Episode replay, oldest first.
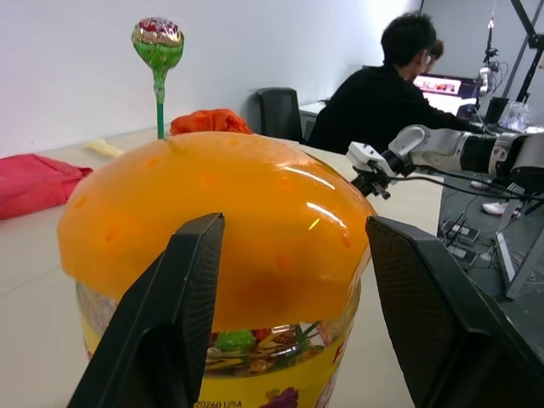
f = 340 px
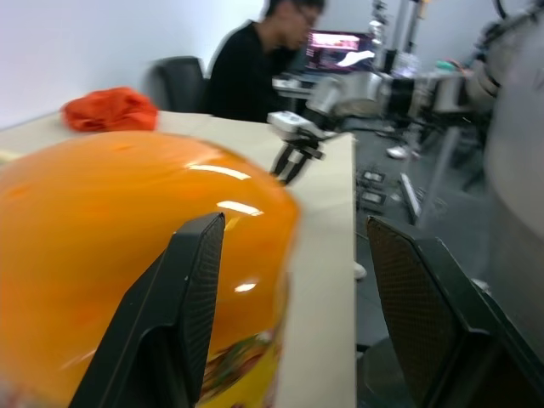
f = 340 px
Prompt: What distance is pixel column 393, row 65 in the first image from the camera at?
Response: Around 1112 mm

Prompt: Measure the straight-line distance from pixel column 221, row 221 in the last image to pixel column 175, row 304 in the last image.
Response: Around 43 mm

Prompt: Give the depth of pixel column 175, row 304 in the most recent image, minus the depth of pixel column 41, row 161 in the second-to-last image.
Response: -547 mm

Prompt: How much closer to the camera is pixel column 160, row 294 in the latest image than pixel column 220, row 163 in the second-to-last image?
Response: 62 mm

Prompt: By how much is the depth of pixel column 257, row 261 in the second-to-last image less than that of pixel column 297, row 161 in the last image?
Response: 384 mm

